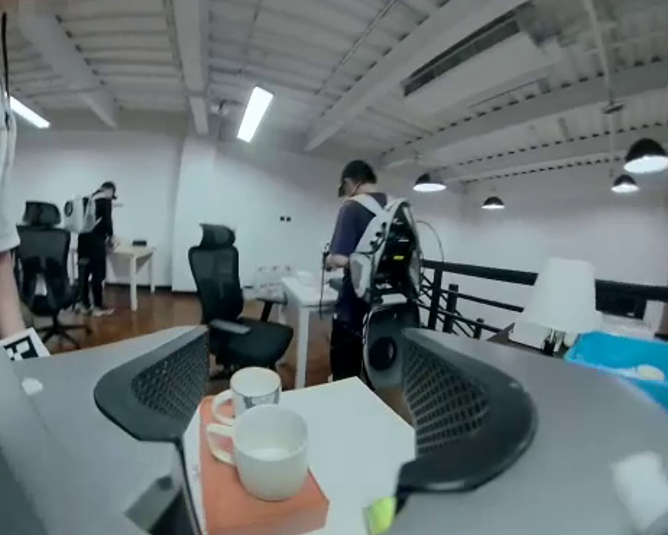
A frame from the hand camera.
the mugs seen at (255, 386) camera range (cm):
33
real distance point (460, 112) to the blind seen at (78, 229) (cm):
not in view
